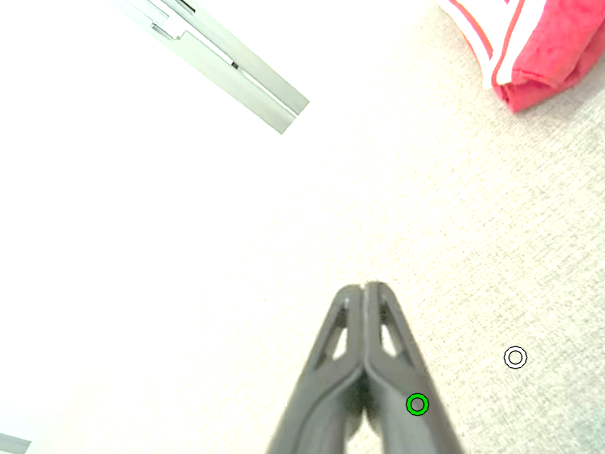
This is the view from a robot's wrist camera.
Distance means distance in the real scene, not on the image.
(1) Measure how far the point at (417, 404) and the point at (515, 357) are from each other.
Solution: about 10.7 centimetres
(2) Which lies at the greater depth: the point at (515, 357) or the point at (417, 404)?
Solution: the point at (515, 357)
